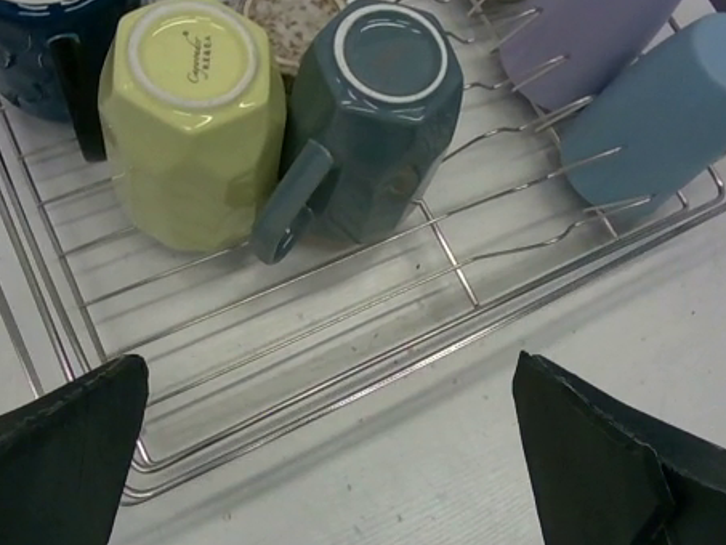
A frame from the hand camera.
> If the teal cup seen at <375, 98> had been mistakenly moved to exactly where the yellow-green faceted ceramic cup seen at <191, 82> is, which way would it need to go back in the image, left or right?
Right.
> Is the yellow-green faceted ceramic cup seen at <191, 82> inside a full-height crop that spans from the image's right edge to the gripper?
No.
